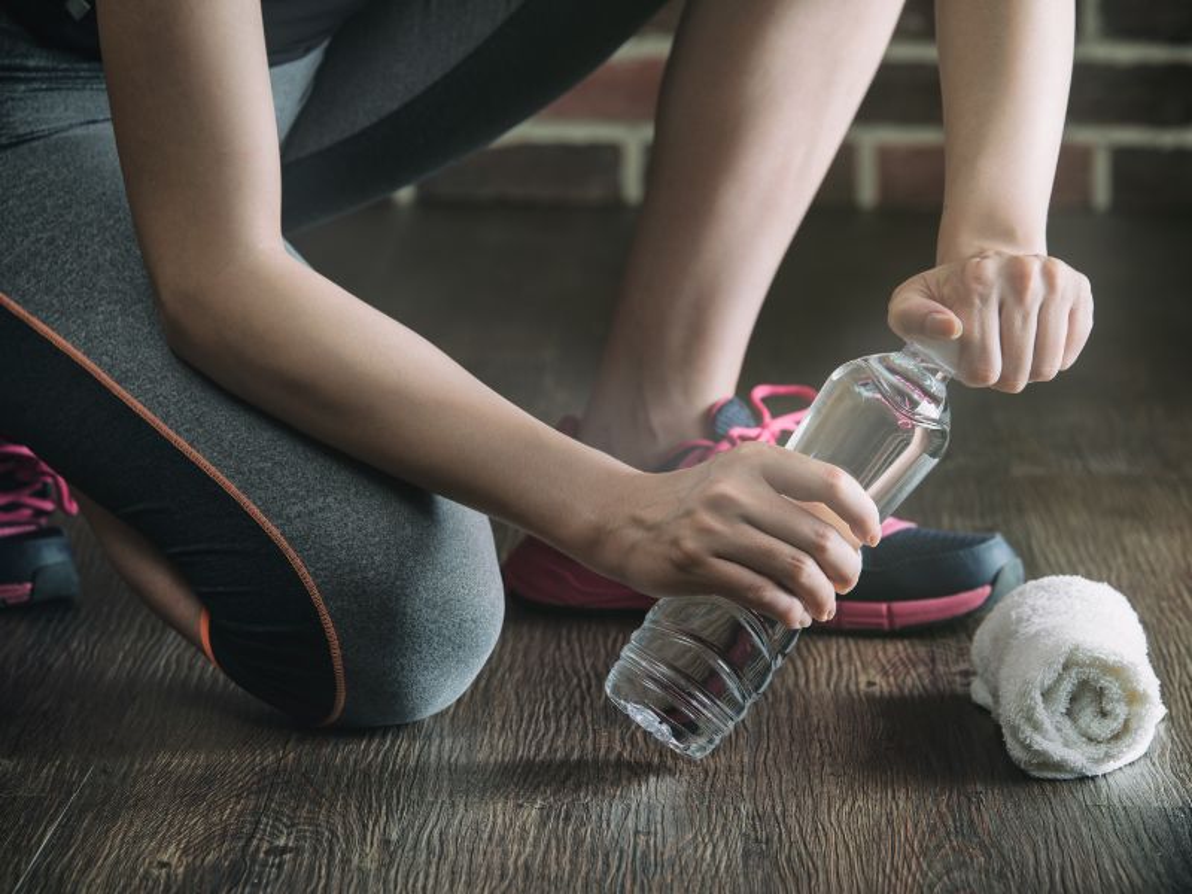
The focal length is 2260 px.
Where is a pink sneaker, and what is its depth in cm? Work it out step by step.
Position in the image: (887, 568)
Edge pixels: (525, 537), (1021, 563)
Span in pixels = sqrt((1021 - 525)**2 + (563 - 537)**2) = 497 px
Actual span ~ 24.5 cm
Distance = focal length * actual span / span in pixels = 2260 * 24.5 / 497 = 111.4 cm
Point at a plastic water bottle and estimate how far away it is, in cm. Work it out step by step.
Position in the image: (748, 644)
Edge pixels: (647, 730), (942, 343)
Span in pixels = sqrt((942 - 647)**2 + (730 - 343)**2) = 487 px
Actual span ~ 21.6 cm
Distance = focal length * actual span / span in pixels = 2260 * 21.6 / 487 = 100.2 cm
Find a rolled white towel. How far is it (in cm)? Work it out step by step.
Position in the image: (1067, 678)
Edge pixels: (1025, 583), (1107, 771)
Span in pixels = sqrt((1107 - 1025)**2 + (771 - 583)**2) = 205 px
Actual span ~ 8.9 cm
Distance = focal length * actual span / span in pixels = 2260 * 8.9 / 205 = 98.1 cm
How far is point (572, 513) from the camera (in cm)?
91.9
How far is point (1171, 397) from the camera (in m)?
1.456
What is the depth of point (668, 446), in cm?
113.3
